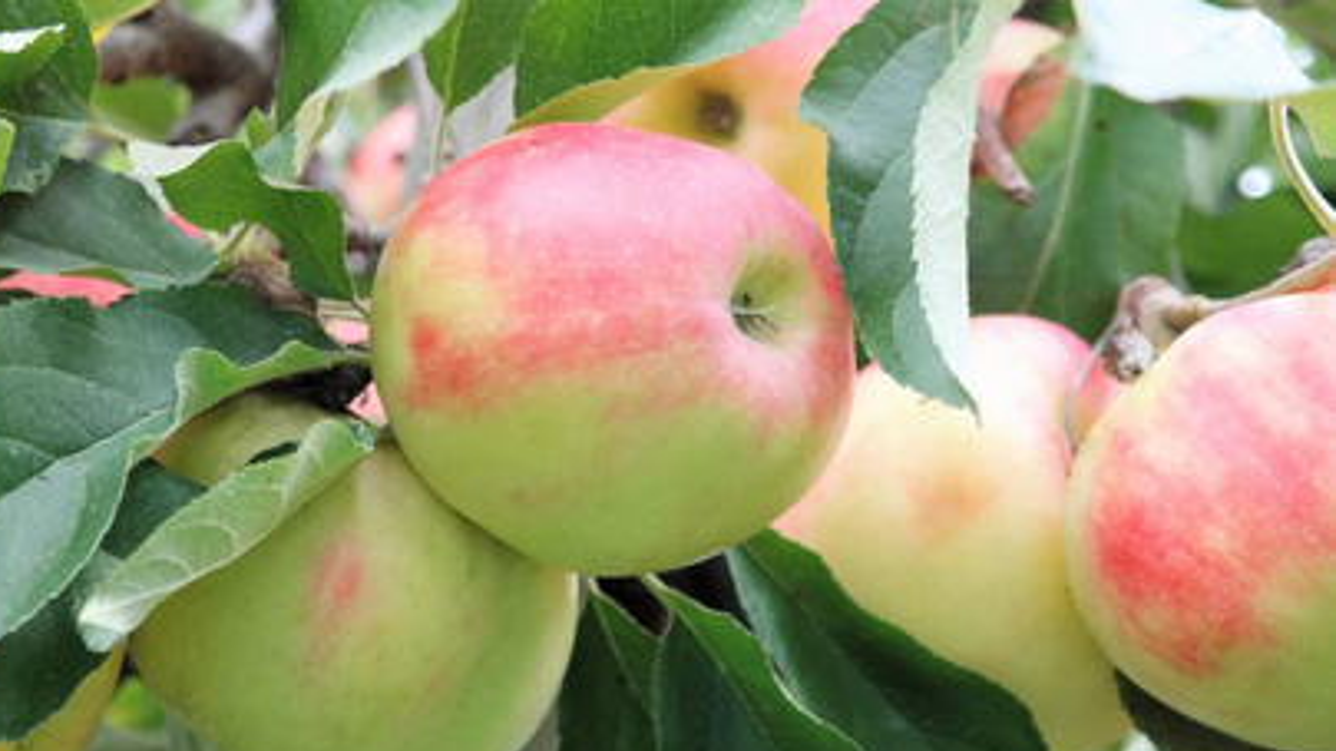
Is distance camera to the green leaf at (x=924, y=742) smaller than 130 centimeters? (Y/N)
Y

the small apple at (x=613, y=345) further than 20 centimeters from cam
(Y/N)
Y

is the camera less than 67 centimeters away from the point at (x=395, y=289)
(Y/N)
Y

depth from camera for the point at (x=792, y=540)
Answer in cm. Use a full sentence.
The picture puts the point at (x=792, y=540) at a depth of 56.5 centimeters.

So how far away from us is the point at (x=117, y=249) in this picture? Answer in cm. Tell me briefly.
The point at (x=117, y=249) sits 51.2 centimeters from the camera.

